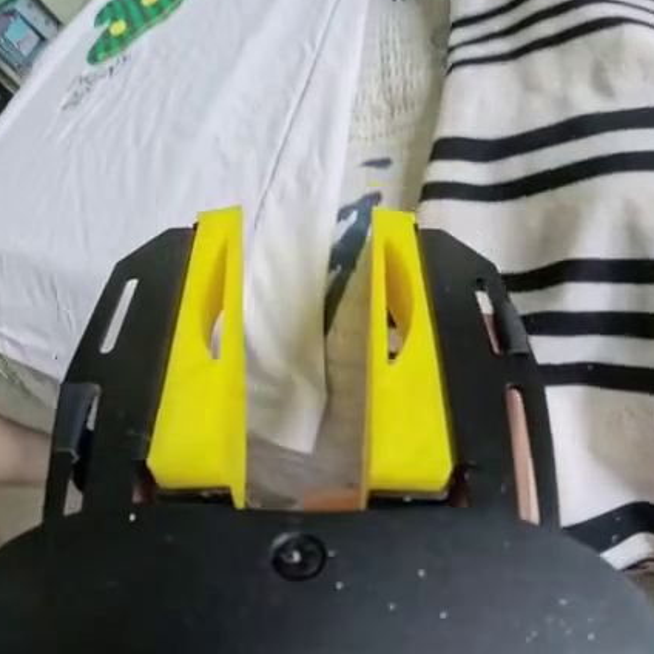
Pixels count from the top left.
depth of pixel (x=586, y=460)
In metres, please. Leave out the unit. 0.128
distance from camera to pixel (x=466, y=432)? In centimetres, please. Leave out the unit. 7.1
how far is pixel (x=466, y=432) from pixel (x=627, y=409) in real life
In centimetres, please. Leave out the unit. 8.4
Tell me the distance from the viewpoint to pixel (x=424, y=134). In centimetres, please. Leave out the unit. 20.0
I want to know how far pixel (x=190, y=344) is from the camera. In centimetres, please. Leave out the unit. 8.1
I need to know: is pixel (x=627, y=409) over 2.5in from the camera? yes
